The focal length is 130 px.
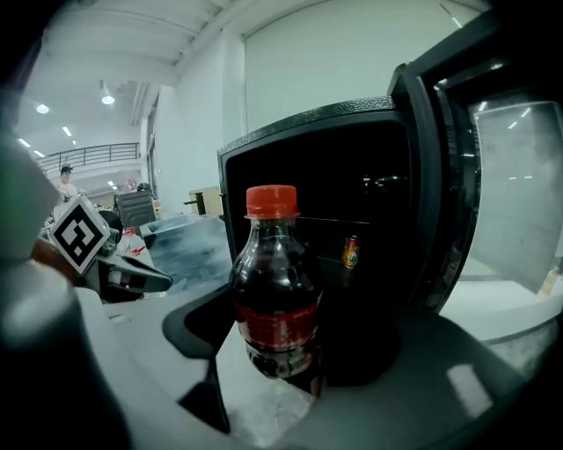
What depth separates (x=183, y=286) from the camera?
64.6cm

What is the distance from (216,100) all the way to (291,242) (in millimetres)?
1273

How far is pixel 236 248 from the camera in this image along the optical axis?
1.081ft

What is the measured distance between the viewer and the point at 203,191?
98.1 centimetres

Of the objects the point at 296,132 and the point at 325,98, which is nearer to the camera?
the point at 296,132

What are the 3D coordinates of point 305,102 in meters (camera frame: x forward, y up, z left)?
(0.633, 0.681, -0.156)

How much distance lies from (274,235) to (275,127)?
0.20 meters

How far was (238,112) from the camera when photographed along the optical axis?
870 mm

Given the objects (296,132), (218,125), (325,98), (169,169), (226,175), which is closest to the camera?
(296,132)

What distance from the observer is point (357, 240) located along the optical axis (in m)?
0.40

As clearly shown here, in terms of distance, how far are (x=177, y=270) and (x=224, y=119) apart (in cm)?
104.6

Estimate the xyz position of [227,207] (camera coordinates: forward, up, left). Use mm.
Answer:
(306, 22, 125)

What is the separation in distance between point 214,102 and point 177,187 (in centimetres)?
111.7

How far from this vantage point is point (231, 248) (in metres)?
0.33

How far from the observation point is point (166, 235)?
572 millimetres

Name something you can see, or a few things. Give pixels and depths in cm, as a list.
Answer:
- can (352,251): 40.4 cm
- bottle (274,298): 6.1 cm

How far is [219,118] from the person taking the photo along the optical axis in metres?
0.80

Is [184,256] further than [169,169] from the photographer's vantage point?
No
